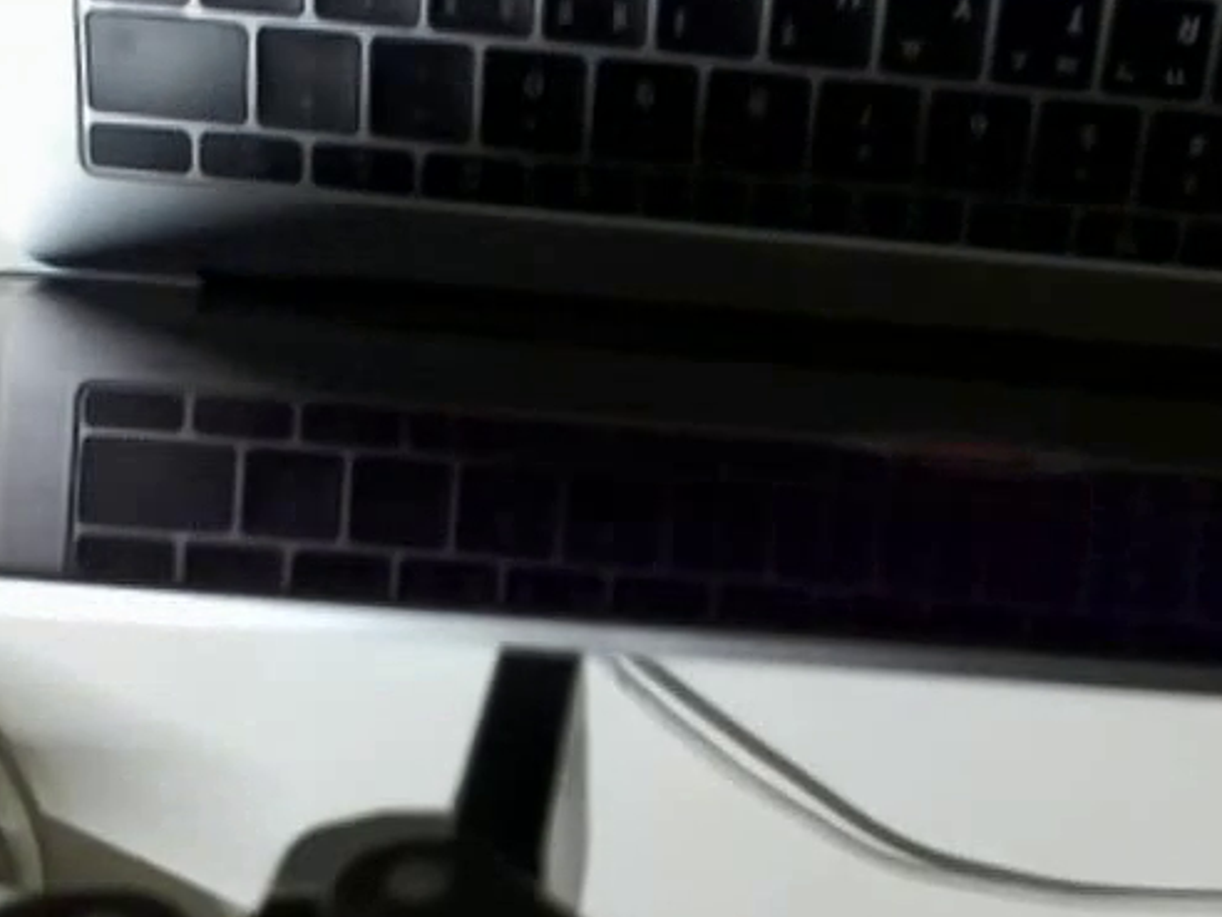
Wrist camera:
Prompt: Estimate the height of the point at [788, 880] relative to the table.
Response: 0 millimeters

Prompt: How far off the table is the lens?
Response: 323 millimeters

